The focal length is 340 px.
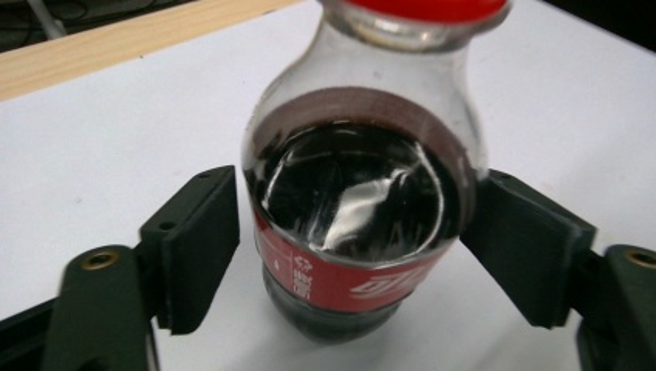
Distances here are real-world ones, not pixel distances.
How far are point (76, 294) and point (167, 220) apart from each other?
21 mm

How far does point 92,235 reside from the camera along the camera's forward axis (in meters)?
0.173

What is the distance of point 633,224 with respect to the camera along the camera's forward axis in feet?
0.676

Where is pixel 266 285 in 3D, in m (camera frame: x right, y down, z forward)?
(-0.029, 0.047, 0.158)

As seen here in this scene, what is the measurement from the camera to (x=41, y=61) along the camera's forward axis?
0.273 meters

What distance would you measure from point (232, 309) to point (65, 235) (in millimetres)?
98

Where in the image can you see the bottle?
(359, 201)

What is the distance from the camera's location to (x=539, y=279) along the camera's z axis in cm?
7.9

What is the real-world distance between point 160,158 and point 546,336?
0.233 m

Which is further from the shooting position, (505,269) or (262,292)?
(262,292)

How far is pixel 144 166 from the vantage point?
0.661ft

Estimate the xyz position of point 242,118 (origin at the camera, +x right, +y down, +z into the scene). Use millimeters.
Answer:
(-59, -47, 231)

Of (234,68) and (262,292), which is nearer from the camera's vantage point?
(262,292)

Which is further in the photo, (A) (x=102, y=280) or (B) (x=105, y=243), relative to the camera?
(B) (x=105, y=243)

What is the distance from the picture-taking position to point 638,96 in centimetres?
28.7

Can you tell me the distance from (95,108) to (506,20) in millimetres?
380

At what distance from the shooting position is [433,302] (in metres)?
0.167

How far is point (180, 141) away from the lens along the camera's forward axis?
21.5cm
